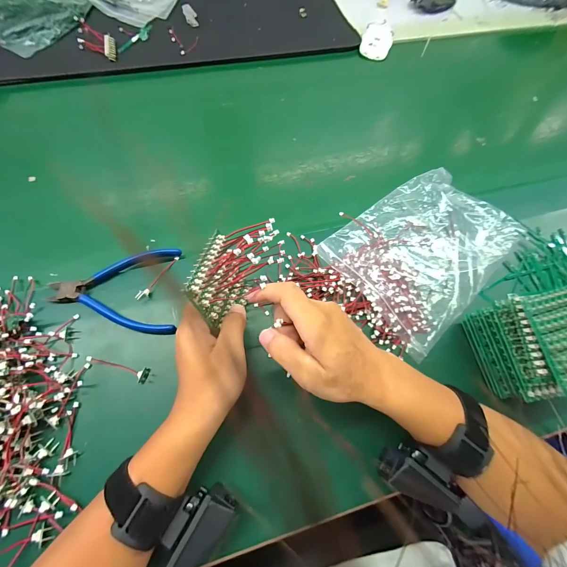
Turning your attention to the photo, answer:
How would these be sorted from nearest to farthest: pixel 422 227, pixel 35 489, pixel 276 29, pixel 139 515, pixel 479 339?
pixel 139 515 < pixel 35 489 < pixel 479 339 < pixel 422 227 < pixel 276 29

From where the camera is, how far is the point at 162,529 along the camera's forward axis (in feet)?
0.718

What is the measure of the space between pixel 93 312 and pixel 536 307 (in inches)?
17.65

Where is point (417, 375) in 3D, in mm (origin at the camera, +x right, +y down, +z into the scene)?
(118, 81, 254)

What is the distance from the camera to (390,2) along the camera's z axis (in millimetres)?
653

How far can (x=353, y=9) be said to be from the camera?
63.6 centimetres

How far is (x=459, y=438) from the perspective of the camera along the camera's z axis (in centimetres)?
22.9

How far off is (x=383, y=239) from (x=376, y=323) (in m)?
0.115

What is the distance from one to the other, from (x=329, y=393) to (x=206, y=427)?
0.103m

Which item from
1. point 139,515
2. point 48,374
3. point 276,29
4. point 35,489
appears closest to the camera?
point 139,515

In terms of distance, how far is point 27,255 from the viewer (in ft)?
3.852

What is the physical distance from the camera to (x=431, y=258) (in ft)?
1.209

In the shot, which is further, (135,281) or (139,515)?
(135,281)

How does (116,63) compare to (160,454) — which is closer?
(160,454)

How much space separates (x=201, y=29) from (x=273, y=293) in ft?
2.022

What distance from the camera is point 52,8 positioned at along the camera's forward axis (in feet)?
1.690

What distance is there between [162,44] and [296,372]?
64.3 cm

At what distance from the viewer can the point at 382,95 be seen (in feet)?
1.870

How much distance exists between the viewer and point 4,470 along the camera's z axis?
9.68 inches

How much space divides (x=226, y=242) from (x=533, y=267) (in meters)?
0.395

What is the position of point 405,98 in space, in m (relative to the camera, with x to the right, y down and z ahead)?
(0.242, -0.367, 0.572)

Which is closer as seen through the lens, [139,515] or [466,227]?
[139,515]

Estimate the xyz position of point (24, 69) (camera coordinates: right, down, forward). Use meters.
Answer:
(-0.447, -0.370, 0.497)
